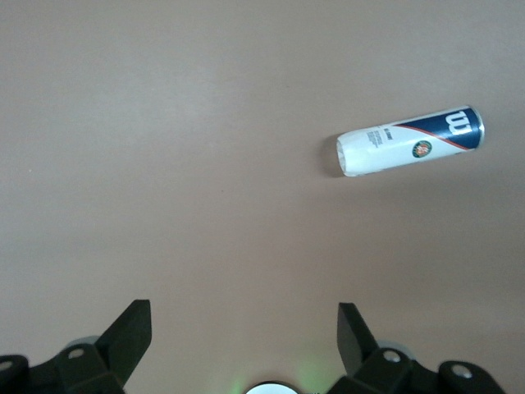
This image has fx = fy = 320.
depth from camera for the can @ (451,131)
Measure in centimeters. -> 48.1 centimeters
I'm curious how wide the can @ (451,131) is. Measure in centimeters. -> 6.9 centimeters
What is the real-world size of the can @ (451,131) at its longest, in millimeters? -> 220 millimeters
